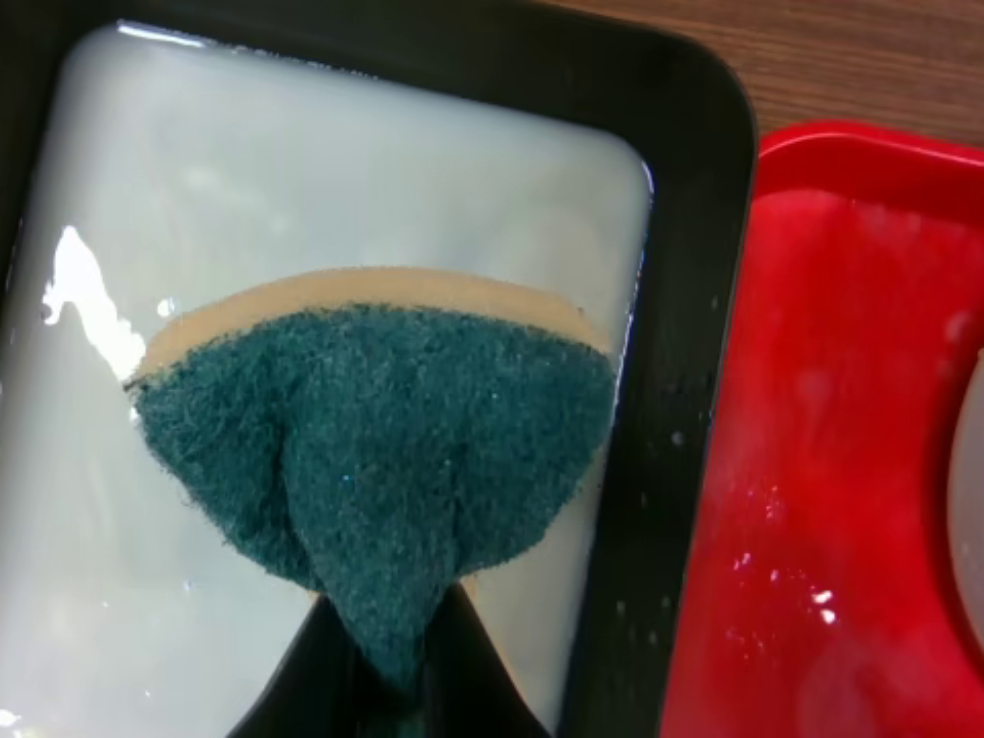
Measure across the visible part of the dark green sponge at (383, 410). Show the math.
Real size ≈ 3.9 cm
Edge pixels: (254, 558), (467, 314)
Size in the image = √((467 − 254)² + (558 − 314)²) = 324 px
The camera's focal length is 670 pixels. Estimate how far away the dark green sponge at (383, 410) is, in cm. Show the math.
Depth = focal length × real size / size in the image = 670 × 3.9 / 324 = 8.1 cm
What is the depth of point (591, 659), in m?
0.175
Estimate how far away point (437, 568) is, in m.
0.078
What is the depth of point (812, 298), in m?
0.195
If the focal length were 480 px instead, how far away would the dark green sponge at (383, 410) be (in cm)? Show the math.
Depth = focal length × real size / size in the image = 480 × 3.9 / 324 = 5.8 cm
